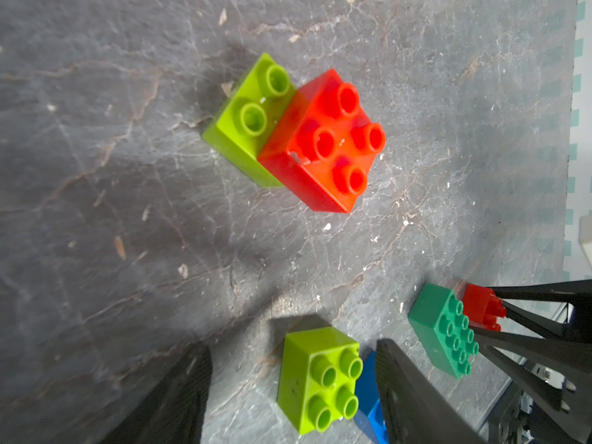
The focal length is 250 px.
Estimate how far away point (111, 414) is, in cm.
8.1
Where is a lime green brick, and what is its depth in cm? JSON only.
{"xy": [321, 369], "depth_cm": 10.2}
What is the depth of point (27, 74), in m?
0.07
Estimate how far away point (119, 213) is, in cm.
8.0
